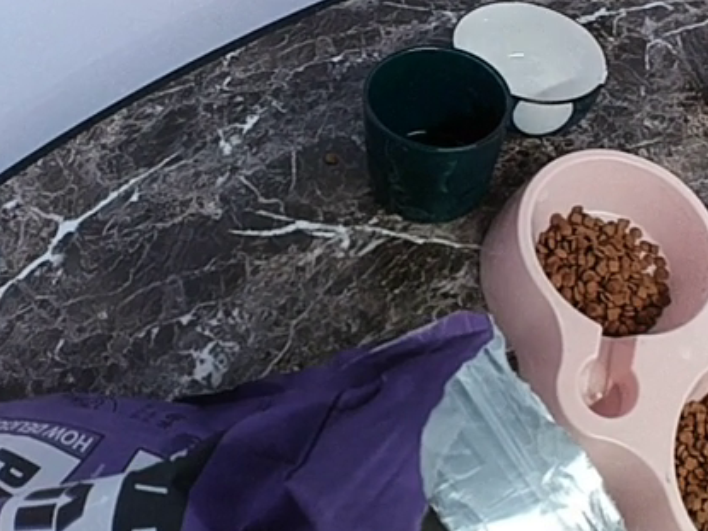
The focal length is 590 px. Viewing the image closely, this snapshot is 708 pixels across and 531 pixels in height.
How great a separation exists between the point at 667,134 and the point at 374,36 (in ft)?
0.857

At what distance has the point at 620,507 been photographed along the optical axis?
0.274m

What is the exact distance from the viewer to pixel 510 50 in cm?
42.0

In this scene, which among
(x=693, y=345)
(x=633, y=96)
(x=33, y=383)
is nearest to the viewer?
(x=693, y=345)

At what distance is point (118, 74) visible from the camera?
1.512 ft

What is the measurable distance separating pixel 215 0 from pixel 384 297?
0.998 ft

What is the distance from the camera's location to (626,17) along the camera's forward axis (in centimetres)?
49.7

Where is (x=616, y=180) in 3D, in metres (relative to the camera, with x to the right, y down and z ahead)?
(0.173, -0.057, 0.359)

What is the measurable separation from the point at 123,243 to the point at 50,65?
0.556ft

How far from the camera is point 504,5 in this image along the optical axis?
408 millimetres

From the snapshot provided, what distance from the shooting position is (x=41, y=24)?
0.382 metres

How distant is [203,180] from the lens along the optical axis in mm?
415

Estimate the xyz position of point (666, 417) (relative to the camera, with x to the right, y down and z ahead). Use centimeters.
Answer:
(16.2, 7.8, 26.8)

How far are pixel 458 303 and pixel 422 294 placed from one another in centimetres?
2.3

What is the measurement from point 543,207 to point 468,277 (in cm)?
6.5

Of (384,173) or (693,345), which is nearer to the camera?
(693,345)

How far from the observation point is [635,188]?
35.8 centimetres

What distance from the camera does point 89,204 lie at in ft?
1.350

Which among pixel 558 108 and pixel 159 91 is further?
pixel 159 91

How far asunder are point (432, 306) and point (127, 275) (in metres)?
0.205

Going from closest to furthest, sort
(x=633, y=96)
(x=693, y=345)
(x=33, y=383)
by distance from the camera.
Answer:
(x=693, y=345) → (x=33, y=383) → (x=633, y=96)

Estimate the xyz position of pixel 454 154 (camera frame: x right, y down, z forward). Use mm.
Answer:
(55, -61, 314)
